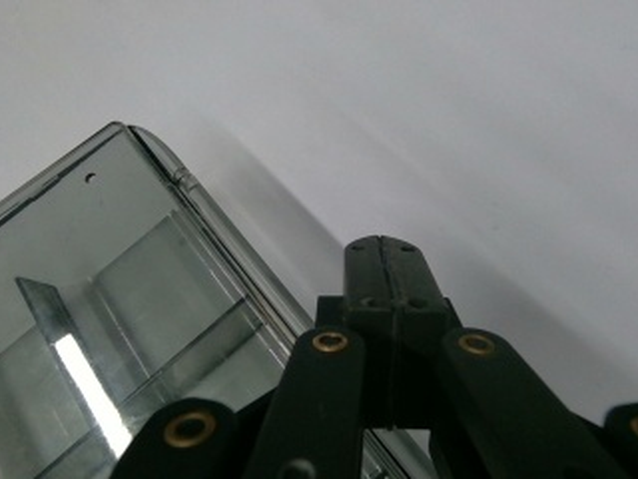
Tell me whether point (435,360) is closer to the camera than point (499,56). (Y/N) Y
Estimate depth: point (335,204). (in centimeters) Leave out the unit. 16.1
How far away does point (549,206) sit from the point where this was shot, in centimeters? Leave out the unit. 14.4
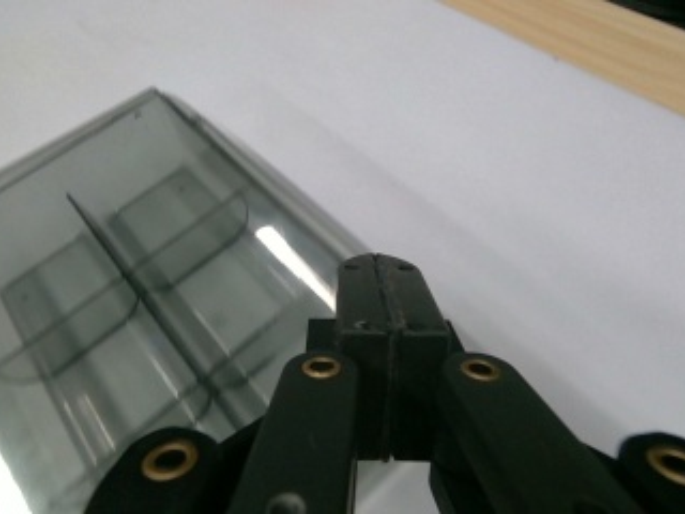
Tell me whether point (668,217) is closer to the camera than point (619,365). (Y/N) N
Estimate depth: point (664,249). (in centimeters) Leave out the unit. 20.0
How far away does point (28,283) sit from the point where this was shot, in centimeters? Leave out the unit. 22.0
